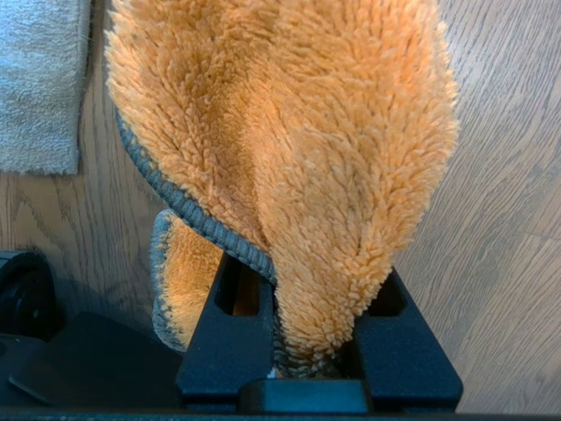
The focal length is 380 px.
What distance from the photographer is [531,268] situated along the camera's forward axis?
0.501m

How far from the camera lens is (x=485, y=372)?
1.911 ft

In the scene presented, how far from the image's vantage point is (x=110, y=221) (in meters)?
0.466

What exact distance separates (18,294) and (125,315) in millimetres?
140

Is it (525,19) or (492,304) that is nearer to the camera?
(525,19)

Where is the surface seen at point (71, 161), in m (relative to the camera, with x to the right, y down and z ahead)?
(-0.237, -0.056, 0.411)

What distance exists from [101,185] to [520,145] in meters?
0.493

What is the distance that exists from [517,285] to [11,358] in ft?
1.984

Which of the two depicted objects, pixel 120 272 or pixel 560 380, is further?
pixel 560 380

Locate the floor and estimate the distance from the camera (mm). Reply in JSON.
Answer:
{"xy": [534, 176], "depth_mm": 449}

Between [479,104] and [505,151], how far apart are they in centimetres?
6.9

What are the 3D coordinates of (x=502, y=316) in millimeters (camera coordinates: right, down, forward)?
(312, 149, 538)

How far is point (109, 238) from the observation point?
0.475 meters

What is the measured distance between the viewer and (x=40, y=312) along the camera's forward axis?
475mm

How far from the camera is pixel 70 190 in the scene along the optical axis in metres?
0.448

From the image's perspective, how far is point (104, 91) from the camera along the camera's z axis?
1.297 ft

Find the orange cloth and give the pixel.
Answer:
(300, 128)

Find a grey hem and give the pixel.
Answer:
(183, 202)

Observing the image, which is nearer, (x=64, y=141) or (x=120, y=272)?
(x=64, y=141)

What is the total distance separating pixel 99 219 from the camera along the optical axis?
18.30 inches
